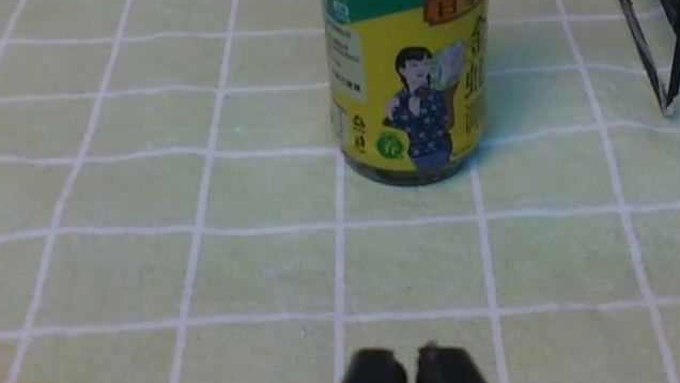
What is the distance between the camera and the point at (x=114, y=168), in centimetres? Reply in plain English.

35.9 cm, roughly.

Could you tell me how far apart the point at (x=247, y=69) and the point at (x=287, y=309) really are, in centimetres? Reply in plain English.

Roughly 13.0 cm in a straight line.

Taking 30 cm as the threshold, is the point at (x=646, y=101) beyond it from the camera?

yes

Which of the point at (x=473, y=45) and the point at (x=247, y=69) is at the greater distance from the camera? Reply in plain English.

The point at (x=247, y=69) is further away.

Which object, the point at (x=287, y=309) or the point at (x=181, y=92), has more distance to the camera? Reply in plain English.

Probably the point at (x=181, y=92).

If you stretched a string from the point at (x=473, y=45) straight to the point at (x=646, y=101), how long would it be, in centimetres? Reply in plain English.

Roughly 9.3 cm in a straight line.

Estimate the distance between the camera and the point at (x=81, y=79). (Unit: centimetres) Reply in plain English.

Approximately 40.0 cm.

